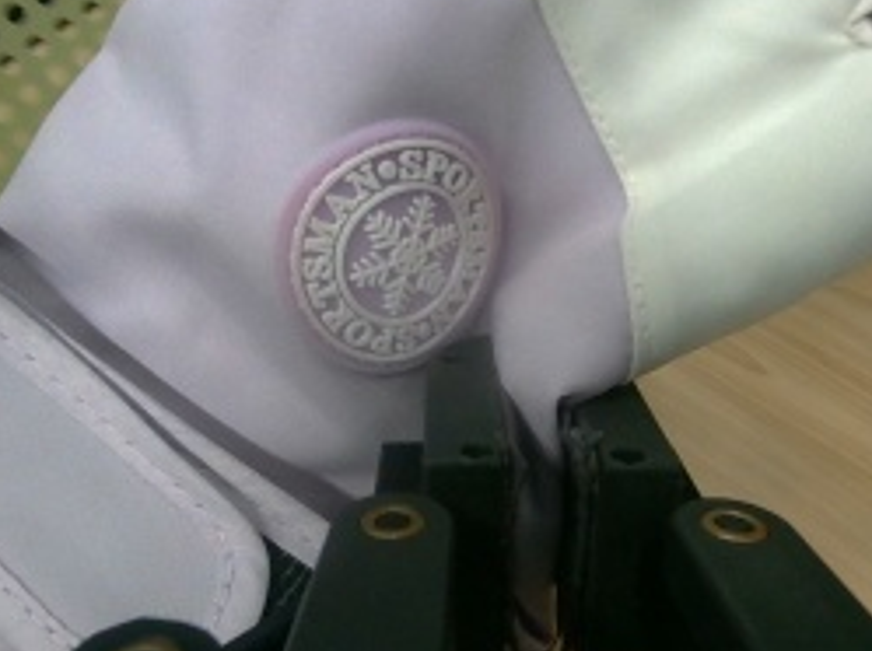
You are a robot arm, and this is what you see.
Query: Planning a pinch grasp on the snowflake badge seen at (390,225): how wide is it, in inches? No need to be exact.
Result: 1 inch
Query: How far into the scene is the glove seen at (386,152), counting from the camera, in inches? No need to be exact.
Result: 3 inches
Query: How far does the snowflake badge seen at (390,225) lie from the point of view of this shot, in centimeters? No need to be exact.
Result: 9 centimeters
